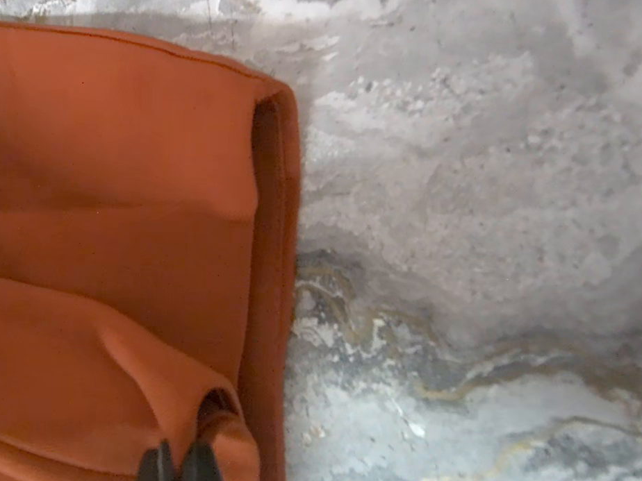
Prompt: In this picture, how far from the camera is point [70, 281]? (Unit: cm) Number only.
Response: 14.7

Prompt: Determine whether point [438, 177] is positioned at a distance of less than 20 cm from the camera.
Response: Yes

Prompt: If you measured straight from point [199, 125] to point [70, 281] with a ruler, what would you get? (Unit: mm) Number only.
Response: 69

